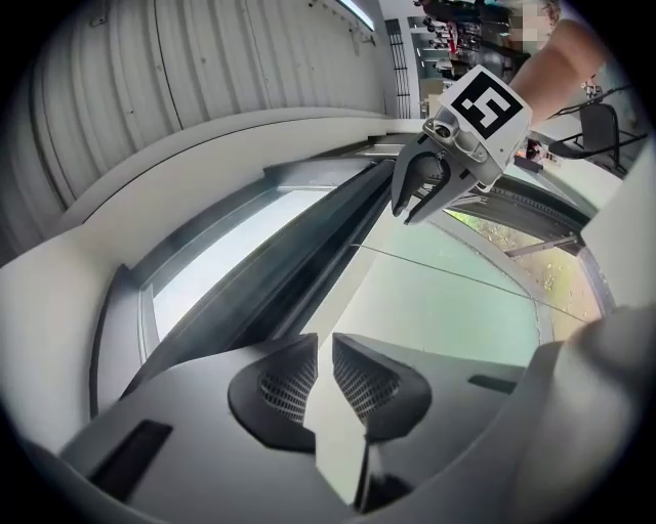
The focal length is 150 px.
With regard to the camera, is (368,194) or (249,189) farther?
(249,189)

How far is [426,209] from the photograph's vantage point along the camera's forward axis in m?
0.17

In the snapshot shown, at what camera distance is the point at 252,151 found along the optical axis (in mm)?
712

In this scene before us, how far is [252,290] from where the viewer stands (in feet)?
0.49

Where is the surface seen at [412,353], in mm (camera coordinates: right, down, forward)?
(48, 52, 73)

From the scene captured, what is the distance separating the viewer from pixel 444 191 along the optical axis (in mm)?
148

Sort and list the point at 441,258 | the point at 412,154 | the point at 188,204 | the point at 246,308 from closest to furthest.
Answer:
1. the point at 246,308
2. the point at 412,154
3. the point at 441,258
4. the point at 188,204

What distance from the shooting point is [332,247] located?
20.0 centimetres

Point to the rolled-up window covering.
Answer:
(298, 271)

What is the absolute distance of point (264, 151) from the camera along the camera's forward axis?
2.529 feet

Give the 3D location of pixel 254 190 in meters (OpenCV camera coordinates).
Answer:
(-0.414, -0.409, 0.813)

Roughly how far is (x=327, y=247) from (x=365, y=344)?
13.0 centimetres

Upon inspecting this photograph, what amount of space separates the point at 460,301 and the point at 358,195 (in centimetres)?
34.4

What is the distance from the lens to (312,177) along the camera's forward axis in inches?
26.55

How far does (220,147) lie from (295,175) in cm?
40.8

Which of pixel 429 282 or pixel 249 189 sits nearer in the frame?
pixel 429 282

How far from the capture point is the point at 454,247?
1.349ft

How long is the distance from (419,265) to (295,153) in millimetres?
1071
